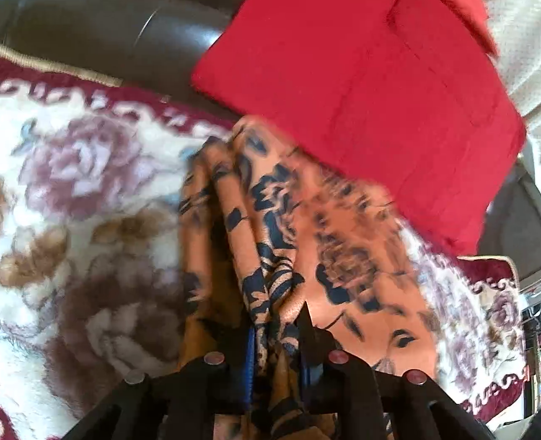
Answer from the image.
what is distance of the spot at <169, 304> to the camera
15.8 centimetres.
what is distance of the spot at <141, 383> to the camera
6.1 centimetres.
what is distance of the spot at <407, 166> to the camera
47.5 centimetres.
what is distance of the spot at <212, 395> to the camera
6.2 centimetres.
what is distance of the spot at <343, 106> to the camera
39.9 centimetres.
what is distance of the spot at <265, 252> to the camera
12.4 centimetres.
